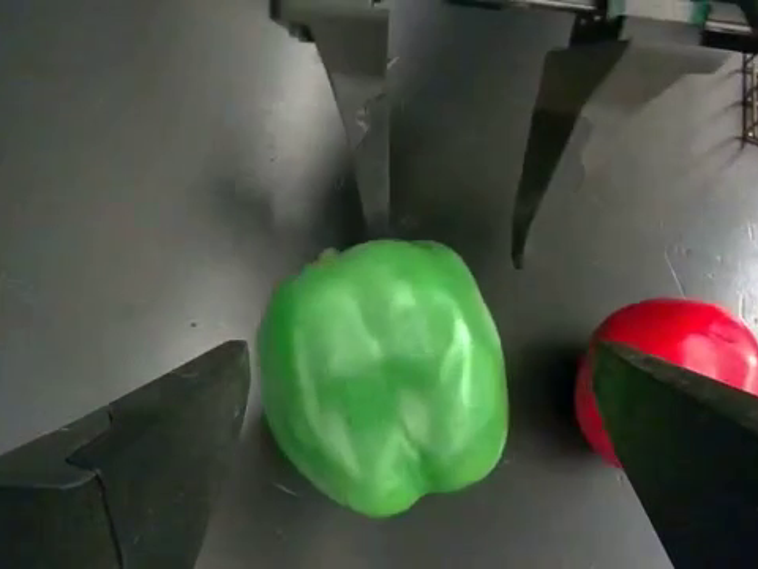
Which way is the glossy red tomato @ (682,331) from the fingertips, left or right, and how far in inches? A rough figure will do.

4 to the right

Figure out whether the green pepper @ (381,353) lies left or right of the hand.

left

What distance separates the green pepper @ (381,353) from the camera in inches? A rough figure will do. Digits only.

5

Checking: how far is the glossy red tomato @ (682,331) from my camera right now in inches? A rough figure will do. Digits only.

7

